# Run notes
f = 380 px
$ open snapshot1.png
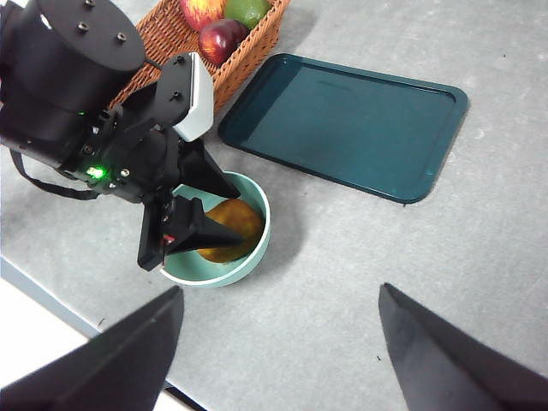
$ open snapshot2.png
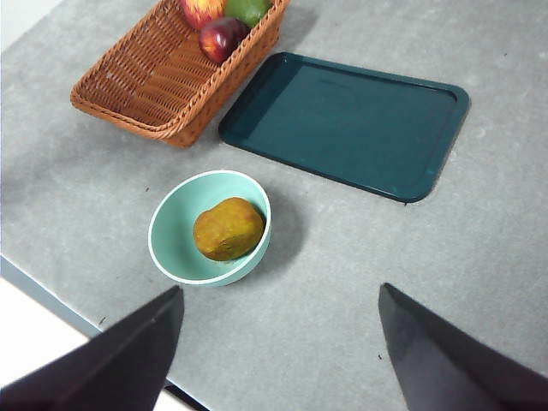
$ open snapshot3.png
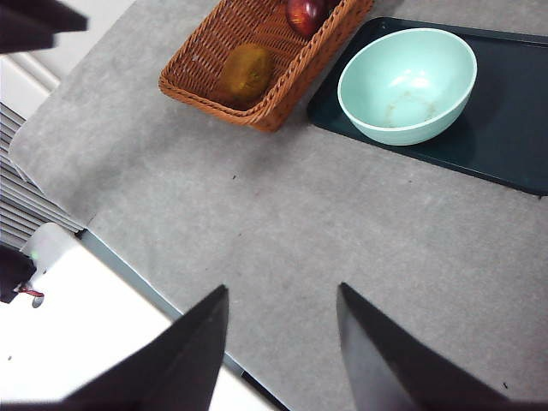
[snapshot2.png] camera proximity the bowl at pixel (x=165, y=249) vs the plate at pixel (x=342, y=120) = The bowl.
